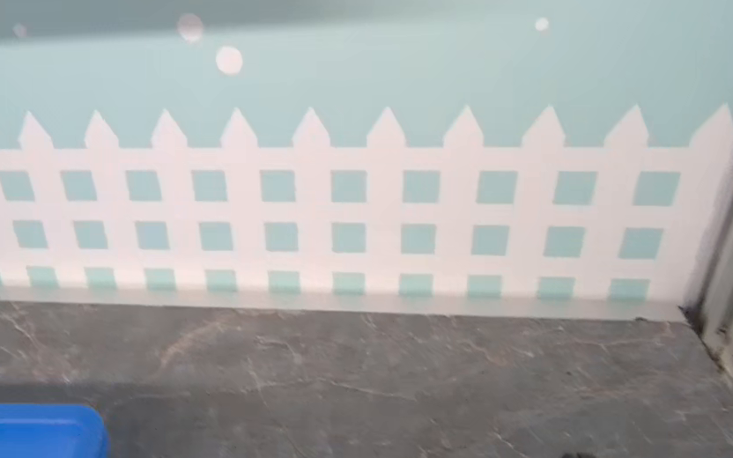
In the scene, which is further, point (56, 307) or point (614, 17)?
point (56, 307)

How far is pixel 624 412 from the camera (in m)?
0.452

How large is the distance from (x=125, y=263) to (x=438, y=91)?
32.4 centimetres

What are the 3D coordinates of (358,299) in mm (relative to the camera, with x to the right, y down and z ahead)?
(-12, 59, 564)

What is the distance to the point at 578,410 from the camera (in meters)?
0.452

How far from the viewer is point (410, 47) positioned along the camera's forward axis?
1.443 ft

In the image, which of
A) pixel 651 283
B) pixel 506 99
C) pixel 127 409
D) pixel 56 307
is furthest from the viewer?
pixel 651 283

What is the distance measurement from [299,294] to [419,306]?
11.1cm

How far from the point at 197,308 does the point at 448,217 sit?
0.229 m

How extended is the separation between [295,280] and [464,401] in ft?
0.607

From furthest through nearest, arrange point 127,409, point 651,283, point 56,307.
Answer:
point 651,283
point 56,307
point 127,409

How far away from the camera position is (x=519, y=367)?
1.570 ft

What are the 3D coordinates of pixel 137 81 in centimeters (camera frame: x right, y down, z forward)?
(-18.5, -11.1, 44.6)

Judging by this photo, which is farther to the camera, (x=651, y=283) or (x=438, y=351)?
(x=651, y=283)

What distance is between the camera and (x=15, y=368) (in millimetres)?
450

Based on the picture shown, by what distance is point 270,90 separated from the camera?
1.491 ft

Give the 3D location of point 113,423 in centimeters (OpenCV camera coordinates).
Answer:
(-18.4, 13.0, 41.9)

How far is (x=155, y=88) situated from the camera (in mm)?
451

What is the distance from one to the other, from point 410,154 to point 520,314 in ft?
0.545

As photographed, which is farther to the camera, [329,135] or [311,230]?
[311,230]

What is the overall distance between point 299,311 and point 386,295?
0.091m

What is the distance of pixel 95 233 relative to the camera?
524 millimetres

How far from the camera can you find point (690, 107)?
473 mm
